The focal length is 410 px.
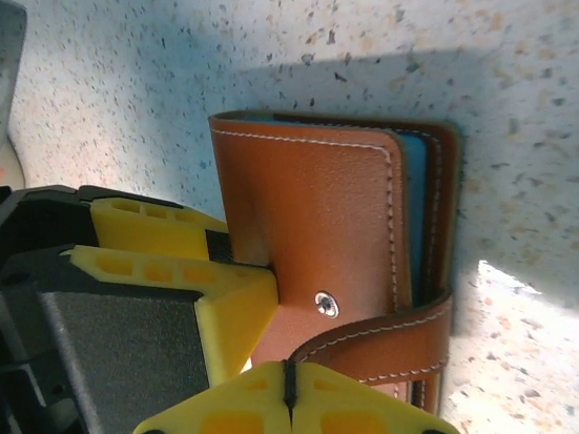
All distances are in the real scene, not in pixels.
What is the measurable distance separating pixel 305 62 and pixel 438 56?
0.128 ft

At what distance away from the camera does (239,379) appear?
0.08 metres

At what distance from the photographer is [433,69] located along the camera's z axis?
94mm

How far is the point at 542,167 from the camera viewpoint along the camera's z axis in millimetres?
85

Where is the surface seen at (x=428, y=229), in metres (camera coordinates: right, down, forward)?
(0.033, 0.003, 0.098)

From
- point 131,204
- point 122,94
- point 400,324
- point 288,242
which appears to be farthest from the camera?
point 122,94

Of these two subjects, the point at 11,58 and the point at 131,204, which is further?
the point at 131,204

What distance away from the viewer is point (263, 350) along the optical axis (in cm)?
15.9

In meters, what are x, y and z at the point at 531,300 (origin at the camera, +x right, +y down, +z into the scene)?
(0.057, 0.020, 0.097)

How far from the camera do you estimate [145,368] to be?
10.5 cm

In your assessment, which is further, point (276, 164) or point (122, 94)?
point (122, 94)

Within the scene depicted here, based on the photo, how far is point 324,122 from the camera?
0.12 meters

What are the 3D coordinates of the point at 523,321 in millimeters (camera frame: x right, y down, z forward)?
(57, 25, 99)

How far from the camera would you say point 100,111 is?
0.22 m

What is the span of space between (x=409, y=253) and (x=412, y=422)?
4.1cm

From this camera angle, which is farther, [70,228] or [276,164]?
[70,228]

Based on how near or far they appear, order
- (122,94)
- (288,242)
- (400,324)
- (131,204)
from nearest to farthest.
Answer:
(400,324)
(288,242)
(131,204)
(122,94)

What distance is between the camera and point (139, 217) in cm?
14.4

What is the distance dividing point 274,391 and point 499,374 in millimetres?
69

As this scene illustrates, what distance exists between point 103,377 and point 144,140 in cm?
12.4

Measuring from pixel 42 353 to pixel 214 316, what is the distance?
4.3cm

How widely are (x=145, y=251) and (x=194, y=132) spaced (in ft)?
0.17

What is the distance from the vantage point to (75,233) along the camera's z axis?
14.0cm
